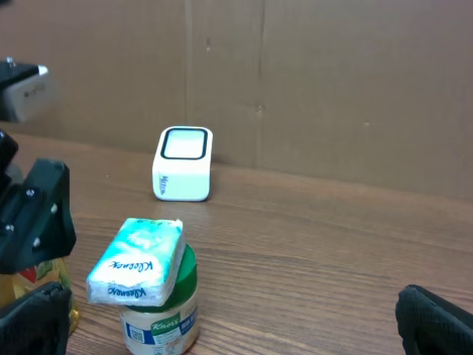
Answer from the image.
* **3D dist the small jar at [159, 327] to the Kleenex pack at [133, 275]:** 6cm
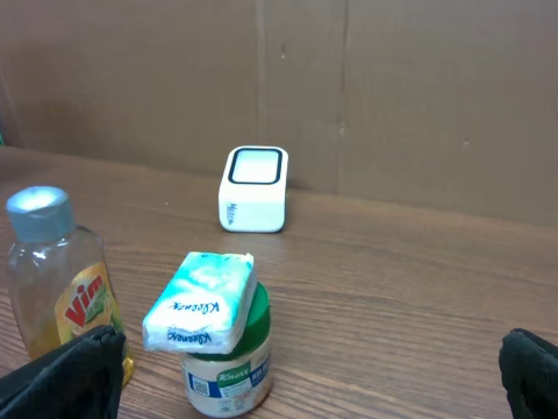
* **3D dist the bottle at [62, 295] to the jar at [227, 378]:** 12cm
